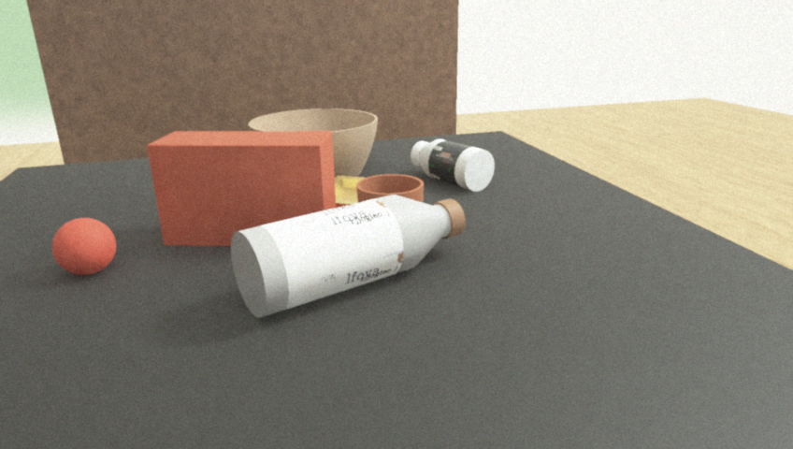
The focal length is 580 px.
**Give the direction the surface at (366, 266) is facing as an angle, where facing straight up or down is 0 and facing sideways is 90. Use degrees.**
82

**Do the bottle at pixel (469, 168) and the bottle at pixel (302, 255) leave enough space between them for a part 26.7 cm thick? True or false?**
False.

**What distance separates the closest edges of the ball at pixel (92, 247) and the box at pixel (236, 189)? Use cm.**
4.2

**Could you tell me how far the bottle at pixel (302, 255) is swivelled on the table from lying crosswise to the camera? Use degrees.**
35

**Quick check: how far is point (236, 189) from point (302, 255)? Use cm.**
13.7

